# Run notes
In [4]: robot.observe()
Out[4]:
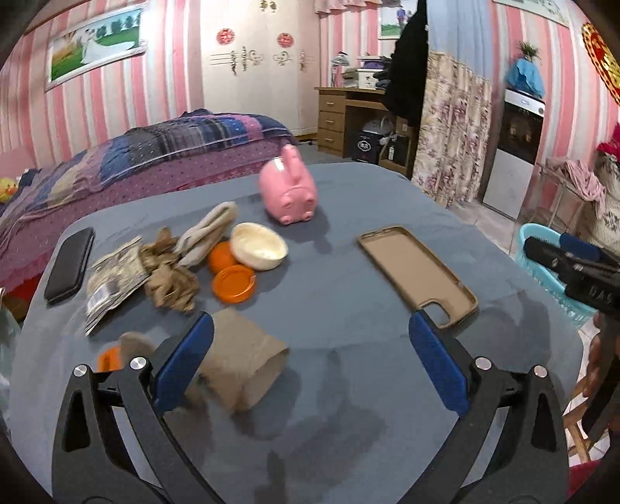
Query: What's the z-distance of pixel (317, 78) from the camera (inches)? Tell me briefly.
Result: Pixel (317, 78) lies at roughly 101.5 inches from the camera.
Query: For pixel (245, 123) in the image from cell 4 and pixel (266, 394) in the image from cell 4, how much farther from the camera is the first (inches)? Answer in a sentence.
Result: The extra depth of pixel (245, 123) in the image from cell 4 over pixel (266, 394) in the image from cell 4 is 37.5 inches.
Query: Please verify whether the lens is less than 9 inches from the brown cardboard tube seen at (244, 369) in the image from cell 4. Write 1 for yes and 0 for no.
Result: 1
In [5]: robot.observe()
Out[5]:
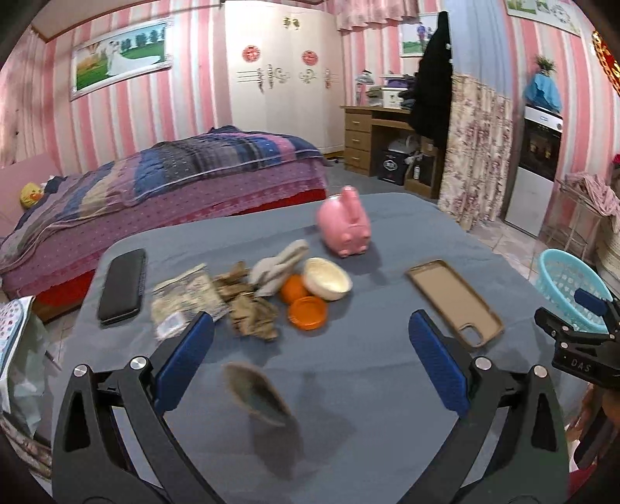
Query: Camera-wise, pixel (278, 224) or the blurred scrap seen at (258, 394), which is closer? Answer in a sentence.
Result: In this photo, of pixel (278, 224) and the blurred scrap seen at (258, 394), the one closer to the camera is the blurred scrap seen at (258, 394).
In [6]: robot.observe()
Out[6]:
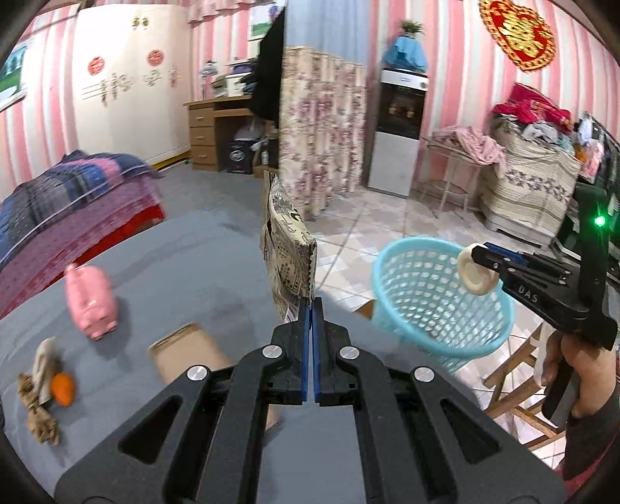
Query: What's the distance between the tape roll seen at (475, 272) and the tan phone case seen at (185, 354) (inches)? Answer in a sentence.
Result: Measured in 3D, the distance from the tape roll seen at (475, 272) to the tan phone case seen at (185, 354) is 13.0 inches.
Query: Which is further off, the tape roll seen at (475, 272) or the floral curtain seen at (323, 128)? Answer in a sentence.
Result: Of the tape roll seen at (475, 272) and the floral curtain seen at (323, 128), the more distant from the viewpoint is the floral curtain.
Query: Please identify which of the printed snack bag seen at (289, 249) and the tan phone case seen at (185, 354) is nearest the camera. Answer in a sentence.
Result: Comparing how far the printed snack bag seen at (289, 249) and the tan phone case seen at (185, 354) are from the camera, the nearer is the printed snack bag.
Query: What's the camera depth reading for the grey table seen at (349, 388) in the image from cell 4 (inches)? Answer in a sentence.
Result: Judging by eye, the grey table seen at (349, 388) in the image from cell 4 is 5.8 inches from the camera.
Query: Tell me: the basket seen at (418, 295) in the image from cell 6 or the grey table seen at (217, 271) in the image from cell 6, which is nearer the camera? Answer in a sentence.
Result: When the basket seen at (418, 295) in the image from cell 6 and the grey table seen at (217, 271) in the image from cell 6 are compared by distance to the camera, the closer is the grey table.
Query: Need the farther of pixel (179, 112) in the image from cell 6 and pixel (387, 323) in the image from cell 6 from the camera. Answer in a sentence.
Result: Comparing how far pixel (179, 112) in the image from cell 6 and pixel (387, 323) in the image from cell 6 are from the camera, the farther is pixel (179, 112) in the image from cell 6.
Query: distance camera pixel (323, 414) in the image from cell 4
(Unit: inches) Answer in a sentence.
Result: The camera sees pixel (323, 414) in the image from cell 4 at a depth of 5.2 inches.
